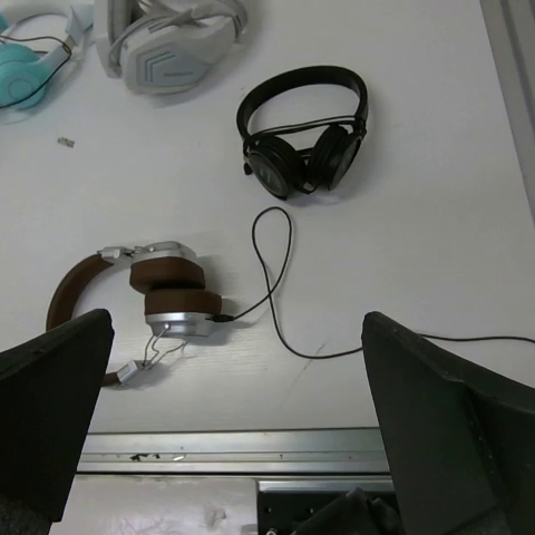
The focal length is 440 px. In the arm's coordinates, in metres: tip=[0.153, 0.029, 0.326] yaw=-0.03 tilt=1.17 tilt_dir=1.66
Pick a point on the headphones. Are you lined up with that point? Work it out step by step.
Headphones: at (284, 169)
Spot straight below the gripper: (333, 367)
Gap right in the image ≈ -0.034 m
Gap up in the image ≈ 0.195 m
Image right, in the arm's axes = (cos(yaw), sin(yaw)) = (cos(-0.03), sin(-0.03)) = (1.000, -0.030)
Image up, in the arm's axes = (-sin(yaw), cos(yaw)) = (0.030, 1.000)
Move = gap right · image right + gap up · image up = -0.034 · (1.000, -0.030) + 0.195 · (0.030, 1.000) = (-0.028, 0.196) m
Target = tip + move = (0.153, 0.029) + (-0.028, 0.196) = (0.125, 0.225) m
Length of the move = √((-0.028)² + 0.196²) = 0.198 m
Lined up (within 0.02 m)? 0.198 ≥ 0.02, so no
